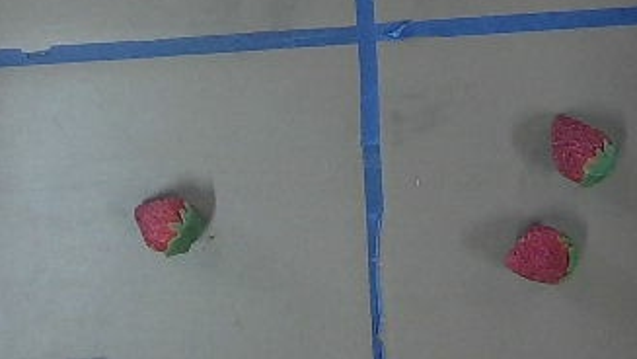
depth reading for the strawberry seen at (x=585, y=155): 47.3 cm
